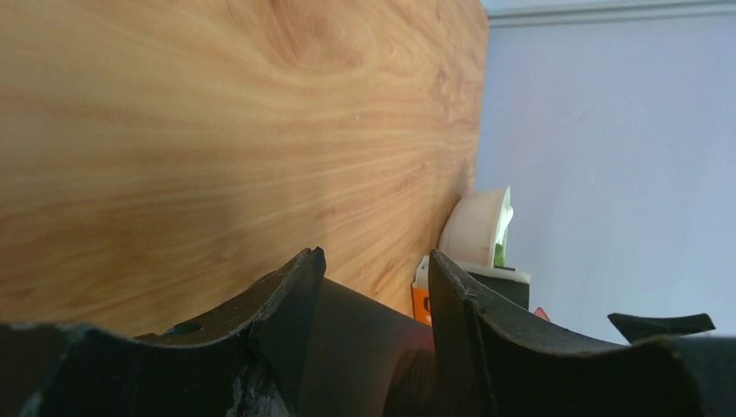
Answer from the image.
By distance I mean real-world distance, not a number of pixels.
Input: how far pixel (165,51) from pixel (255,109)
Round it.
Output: 5 centimetres
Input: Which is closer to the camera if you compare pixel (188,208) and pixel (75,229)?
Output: pixel (75,229)
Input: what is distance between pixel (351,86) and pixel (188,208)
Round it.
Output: 14 centimetres
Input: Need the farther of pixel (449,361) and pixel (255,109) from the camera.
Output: pixel (255,109)
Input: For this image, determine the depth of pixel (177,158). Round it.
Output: 13 centimetres
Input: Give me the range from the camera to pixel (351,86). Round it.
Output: 24 centimetres
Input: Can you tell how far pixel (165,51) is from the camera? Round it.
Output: 12 centimetres
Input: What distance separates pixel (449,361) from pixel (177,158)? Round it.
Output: 11 centimetres
